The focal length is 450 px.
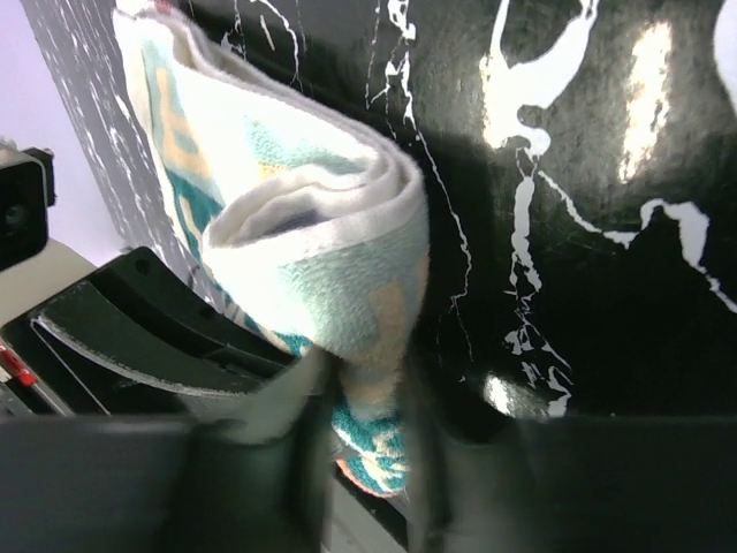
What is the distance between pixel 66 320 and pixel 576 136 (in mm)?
162

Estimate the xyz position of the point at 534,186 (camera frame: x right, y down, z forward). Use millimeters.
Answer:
(34, -20, 93)

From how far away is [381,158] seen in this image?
4.28 inches

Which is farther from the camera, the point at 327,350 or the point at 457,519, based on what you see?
the point at 327,350

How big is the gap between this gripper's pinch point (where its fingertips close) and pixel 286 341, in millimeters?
37

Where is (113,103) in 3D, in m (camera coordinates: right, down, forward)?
(-0.207, -0.142, 0.355)

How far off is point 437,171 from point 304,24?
0.062 m

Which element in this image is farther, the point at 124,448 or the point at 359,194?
the point at 359,194

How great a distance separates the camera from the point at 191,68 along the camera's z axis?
144 millimetres

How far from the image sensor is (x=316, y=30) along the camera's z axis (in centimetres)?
12.8

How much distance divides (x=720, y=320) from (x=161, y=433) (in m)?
0.086

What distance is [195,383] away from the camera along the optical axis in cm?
15.8

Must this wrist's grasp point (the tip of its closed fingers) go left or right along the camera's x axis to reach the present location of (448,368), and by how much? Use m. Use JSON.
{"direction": "right", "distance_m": 0.026}

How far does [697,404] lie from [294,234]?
89 millimetres

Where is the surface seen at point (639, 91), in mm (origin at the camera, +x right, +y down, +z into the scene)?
(43, -31, 72)

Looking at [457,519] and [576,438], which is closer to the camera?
[576,438]

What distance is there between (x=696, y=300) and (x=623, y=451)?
5.9 centimetres

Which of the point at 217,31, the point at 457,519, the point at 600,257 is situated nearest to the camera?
the point at 457,519

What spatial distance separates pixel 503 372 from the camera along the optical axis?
12.3 centimetres

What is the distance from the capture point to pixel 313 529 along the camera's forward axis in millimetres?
92

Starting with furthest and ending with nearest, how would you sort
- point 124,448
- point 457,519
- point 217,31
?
point 217,31
point 457,519
point 124,448

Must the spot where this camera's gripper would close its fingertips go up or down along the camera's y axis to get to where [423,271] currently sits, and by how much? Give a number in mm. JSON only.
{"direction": "up", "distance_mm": 22}

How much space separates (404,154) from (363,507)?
0.725 ft

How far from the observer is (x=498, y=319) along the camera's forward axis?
0.117 m

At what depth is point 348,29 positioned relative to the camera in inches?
4.64

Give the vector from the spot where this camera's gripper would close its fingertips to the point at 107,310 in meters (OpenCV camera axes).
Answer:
(-0.095, -0.009, 0.013)

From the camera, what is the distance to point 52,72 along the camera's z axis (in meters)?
0.533
